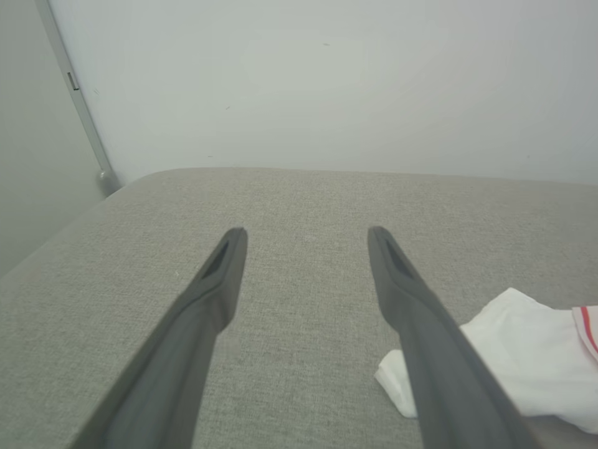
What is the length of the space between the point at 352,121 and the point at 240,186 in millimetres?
303

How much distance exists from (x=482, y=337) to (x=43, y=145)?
802 millimetres

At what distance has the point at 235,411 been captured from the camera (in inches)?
7.30

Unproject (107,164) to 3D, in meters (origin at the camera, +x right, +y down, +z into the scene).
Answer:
(-0.482, -0.150, 0.785)

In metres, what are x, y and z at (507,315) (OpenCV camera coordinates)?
(0.144, 0.063, 0.201)

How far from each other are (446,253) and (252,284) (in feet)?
0.586

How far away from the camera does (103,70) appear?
0.656 meters

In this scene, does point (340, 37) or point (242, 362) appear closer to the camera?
point (242, 362)

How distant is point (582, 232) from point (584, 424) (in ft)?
0.740

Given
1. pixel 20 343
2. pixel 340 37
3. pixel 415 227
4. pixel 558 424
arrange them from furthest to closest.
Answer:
pixel 340 37, pixel 415 227, pixel 20 343, pixel 558 424

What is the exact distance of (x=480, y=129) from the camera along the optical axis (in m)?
0.567

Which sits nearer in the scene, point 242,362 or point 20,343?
point 242,362

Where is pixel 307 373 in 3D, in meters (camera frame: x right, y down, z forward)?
(0.005, 0.096, 0.198)

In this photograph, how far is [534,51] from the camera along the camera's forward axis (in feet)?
1.571

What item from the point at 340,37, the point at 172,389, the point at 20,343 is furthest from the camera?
the point at 340,37

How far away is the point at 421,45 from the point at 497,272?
0.446m

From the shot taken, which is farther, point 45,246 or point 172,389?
point 45,246

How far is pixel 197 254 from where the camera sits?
0.301 metres

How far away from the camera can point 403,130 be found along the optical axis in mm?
599

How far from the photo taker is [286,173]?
47.3 cm

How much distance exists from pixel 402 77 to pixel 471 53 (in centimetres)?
12.4

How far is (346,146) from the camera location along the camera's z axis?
0.642m

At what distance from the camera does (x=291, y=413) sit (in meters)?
0.182
